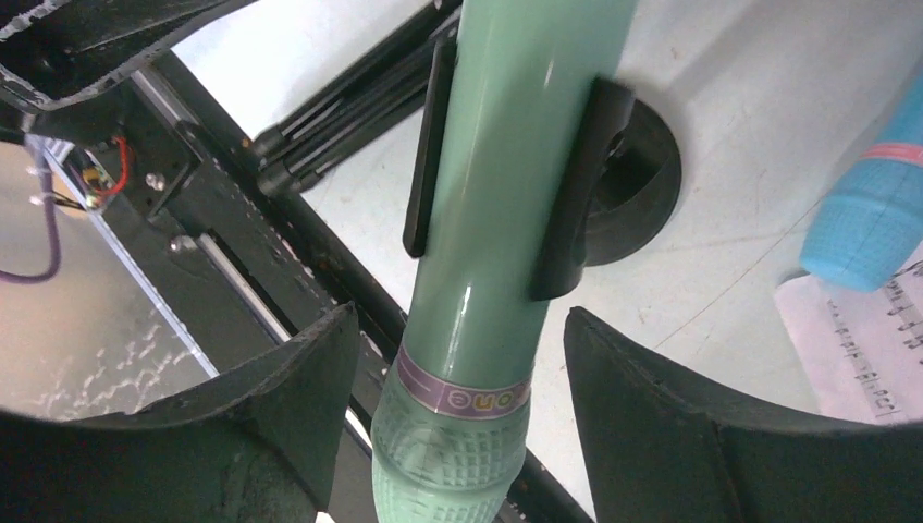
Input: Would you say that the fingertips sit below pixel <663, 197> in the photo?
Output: Yes.
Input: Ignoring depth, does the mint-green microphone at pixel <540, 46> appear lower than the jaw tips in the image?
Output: No.
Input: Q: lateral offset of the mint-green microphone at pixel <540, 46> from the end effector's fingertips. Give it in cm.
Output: I'd say 1.5 centimetres right.
